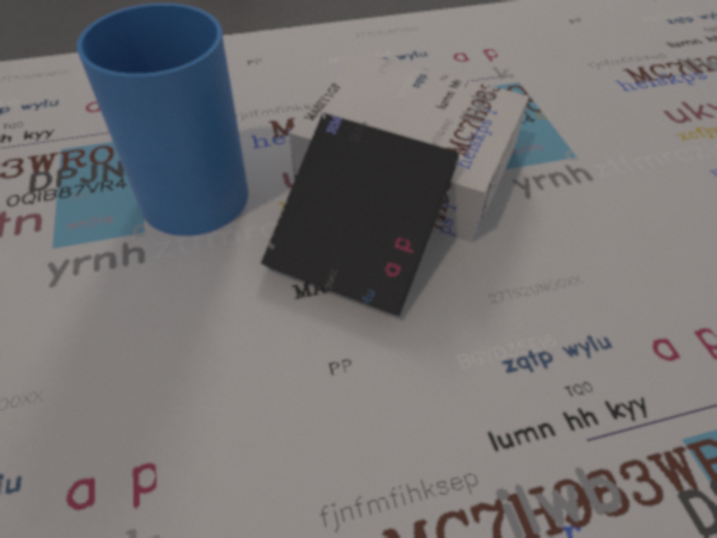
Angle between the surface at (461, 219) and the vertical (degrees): 0
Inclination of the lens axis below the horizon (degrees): 51
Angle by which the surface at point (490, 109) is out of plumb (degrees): 90
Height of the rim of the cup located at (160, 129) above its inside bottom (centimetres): 9
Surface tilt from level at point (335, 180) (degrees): 31
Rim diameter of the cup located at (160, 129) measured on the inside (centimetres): 6
